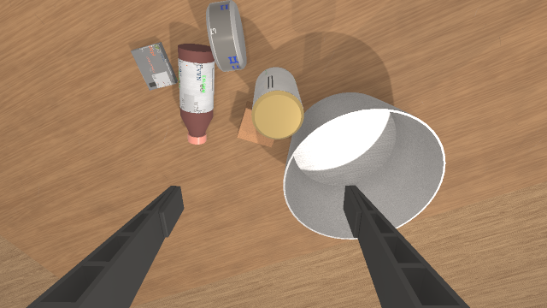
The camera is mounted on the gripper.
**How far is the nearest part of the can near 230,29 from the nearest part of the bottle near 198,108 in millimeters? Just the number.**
7

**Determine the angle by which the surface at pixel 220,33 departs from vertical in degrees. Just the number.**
76

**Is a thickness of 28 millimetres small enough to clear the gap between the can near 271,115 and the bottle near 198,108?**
Yes

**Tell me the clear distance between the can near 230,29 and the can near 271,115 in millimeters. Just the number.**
29

